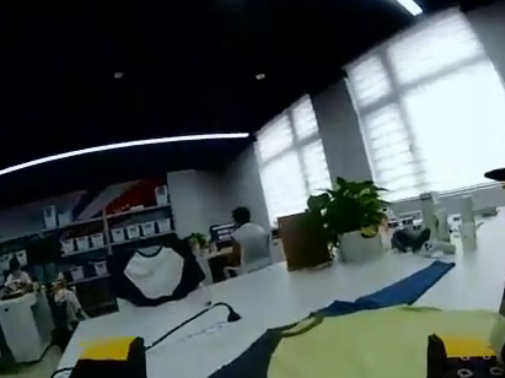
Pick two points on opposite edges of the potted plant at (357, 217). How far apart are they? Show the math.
Actual size ≈ 29.5 cm
Endpoints: (327, 237), (382, 201)
Size in the image = √((382 − 327)² + (237 − 201)²) = 66 px
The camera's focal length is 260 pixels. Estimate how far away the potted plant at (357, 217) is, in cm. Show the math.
Depth = focal length × actual size / size in the image = 260 × 29.5 / 66 = 116.2 cm
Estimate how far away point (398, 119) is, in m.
2.41
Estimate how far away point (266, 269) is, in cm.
137.8
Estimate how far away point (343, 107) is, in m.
2.90
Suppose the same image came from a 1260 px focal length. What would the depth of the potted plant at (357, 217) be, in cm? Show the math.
Depth = focal length × actual size / size in the image = 1260 × 29.5 / 66 = 563.2 cm
